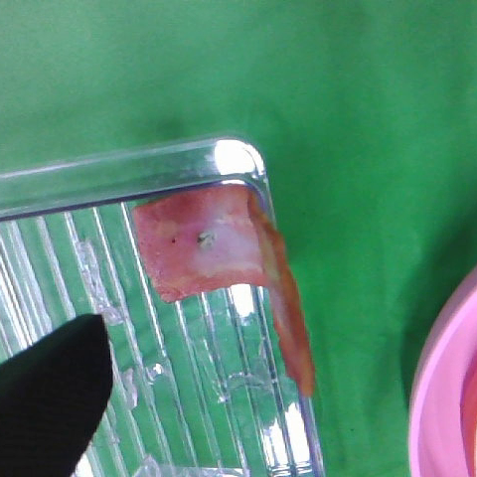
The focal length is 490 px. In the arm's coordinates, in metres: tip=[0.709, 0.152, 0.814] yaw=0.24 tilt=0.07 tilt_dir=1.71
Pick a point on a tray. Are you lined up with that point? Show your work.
Tray: pixel (206, 404)
Where the gripper would land: (300, 235)
Offset right in the image ~ -0.041 m
Offset up in the image ~ -0.079 m
Image right, in the arm's axes = (cos(yaw), sin(yaw)) = (cos(0.24), sin(0.24)) = (0.971, 0.238)
Image up, in the arm's axes = (-sin(yaw), cos(yaw)) = (-0.238, 0.971)
Move = offset right * image right + offset up * image up = -0.041 * (0.971, 0.238) + (-0.079) * (-0.238, 0.971) = (-0.021, -0.086) m
New position = tip + move = (0.709, 0.152) + (-0.021, -0.086) = (0.688, 0.066) m
Length of the move = sqrt((-0.021)**2 + (-0.086)**2) = 0.089 m
Lined up (within 0.02 m)? 0.089 >= 0.02, so no
